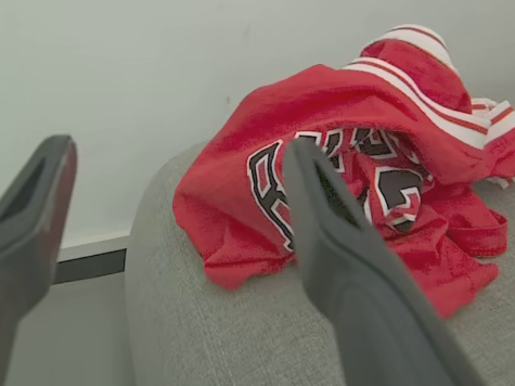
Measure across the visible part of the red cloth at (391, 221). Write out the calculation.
Real size ≈ 14.8 cm
Opposite edges: (256, 91), (471, 299)
Size in the image = √((471 − 256)² + (299 − 91)²) = 299 px
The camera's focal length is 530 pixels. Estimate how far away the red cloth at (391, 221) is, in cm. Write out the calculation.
Distance = focal length × real size ÷ size in the image = 530 × 14.8 ÷ 299 = 26.2 cm
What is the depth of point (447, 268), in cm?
26.4
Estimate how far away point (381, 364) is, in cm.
6.7
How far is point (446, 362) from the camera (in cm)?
6.3
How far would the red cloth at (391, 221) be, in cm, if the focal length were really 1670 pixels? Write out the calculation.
Distance = focal length × real size ÷ size in the image = 1670 × 14.8 ÷ 299 = 82.7 cm
